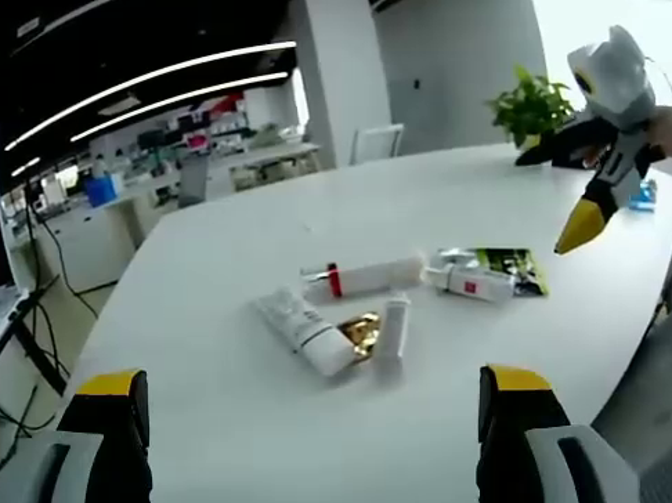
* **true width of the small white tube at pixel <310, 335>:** 41 millimeters
